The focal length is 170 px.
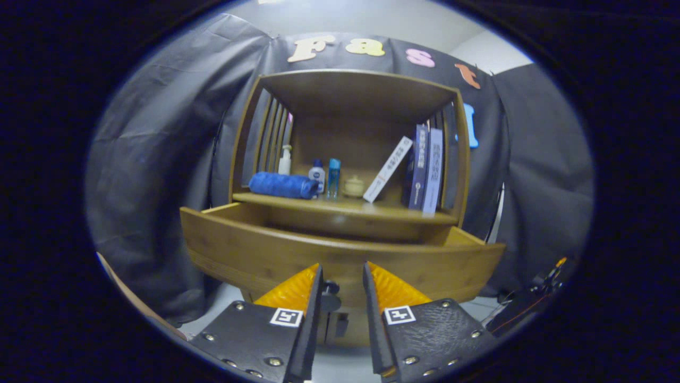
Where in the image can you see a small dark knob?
(330, 289)

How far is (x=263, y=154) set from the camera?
0.50 meters

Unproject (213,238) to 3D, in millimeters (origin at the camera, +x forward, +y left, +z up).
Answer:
(181, 178, -62)

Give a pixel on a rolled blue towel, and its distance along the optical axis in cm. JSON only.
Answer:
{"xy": [283, 184], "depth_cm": 41.2}

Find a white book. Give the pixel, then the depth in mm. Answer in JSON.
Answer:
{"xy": [388, 169], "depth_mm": 504}

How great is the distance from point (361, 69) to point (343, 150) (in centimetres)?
61.9

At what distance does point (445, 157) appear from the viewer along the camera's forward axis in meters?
0.42

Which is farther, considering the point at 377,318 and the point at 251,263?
the point at 251,263

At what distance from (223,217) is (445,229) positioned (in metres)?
0.50

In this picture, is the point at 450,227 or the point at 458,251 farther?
the point at 450,227

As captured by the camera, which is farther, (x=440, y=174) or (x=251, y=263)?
(x=440, y=174)

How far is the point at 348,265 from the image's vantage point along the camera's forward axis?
17.2cm

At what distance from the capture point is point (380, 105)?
51.3 centimetres

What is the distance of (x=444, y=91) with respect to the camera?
1.087 ft

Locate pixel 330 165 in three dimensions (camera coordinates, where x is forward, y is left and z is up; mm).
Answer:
(603, 51, 134)

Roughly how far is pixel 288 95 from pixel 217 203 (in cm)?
60.9

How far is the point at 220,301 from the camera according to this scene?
51.2 centimetres

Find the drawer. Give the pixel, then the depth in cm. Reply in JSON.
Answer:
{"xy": [340, 255], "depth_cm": 17.1}

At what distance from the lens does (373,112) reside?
0.58m

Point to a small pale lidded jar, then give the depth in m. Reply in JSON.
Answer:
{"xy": [354, 186], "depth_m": 0.591}

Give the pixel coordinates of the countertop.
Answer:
(346, 206)

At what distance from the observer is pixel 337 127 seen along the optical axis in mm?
682

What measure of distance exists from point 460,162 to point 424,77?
82.8 centimetres
